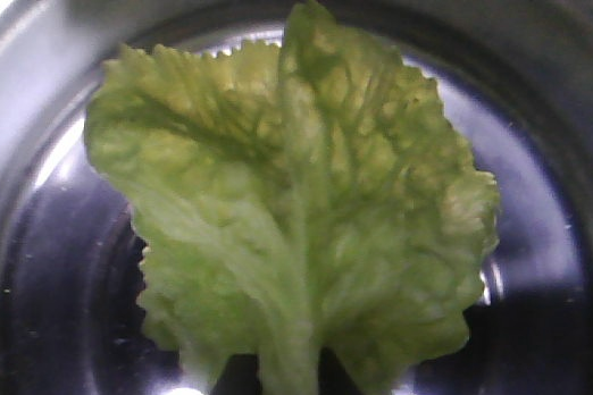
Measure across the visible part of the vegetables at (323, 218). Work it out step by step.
Real size ≈ 7.6 cm
Opposite edges: (154, 340), (452, 127)
Size in the image = √((452 − 154)² + (340 − 127)²) = 366 px
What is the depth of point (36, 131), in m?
0.15
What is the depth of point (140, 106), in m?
0.11
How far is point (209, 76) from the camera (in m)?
0.12
